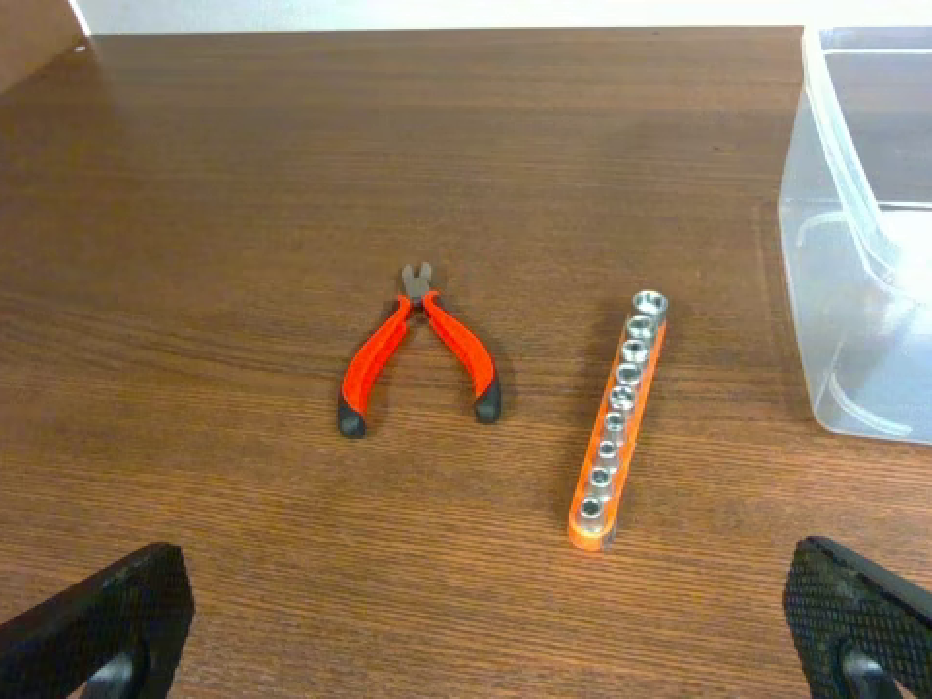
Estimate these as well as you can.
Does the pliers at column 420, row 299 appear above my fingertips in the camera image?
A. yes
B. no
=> A
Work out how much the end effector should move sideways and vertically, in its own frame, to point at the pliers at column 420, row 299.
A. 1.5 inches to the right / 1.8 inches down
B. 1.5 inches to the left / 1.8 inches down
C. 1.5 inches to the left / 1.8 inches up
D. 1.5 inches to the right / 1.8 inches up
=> B
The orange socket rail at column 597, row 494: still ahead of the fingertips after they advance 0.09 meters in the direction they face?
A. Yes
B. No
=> A
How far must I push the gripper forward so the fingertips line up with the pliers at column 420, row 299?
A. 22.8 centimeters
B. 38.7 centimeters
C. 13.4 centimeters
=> A
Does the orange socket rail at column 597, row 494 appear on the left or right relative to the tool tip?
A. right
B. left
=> A
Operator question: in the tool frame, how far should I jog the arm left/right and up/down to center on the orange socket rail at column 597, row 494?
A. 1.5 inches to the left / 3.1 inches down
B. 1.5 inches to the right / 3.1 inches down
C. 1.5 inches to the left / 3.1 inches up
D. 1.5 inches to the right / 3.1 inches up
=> B
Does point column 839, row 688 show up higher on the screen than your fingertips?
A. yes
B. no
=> B
